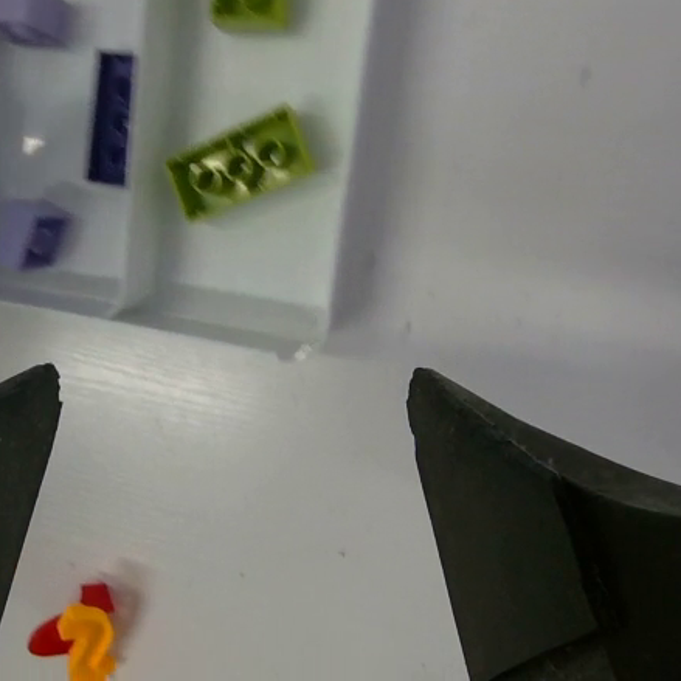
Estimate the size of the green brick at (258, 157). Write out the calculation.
Real size ≈ 6.4 cm
Endpoints: (177, 195), (303, 137)
Apparent size = √((303 - 177)² + (195 - 137)²) = 139 px
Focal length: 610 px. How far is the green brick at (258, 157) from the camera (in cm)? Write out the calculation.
Depth = focal length × real size / apparent size = 610 × 6.4 / 139 = 28.1 cm
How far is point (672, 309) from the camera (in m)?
0.260
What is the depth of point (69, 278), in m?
0.329
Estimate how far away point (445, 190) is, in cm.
27.7
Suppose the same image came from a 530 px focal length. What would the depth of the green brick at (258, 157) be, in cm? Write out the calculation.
Depth = focal length × real size / apparent size = 530 × 6.4 / 139 = 24.4 cm
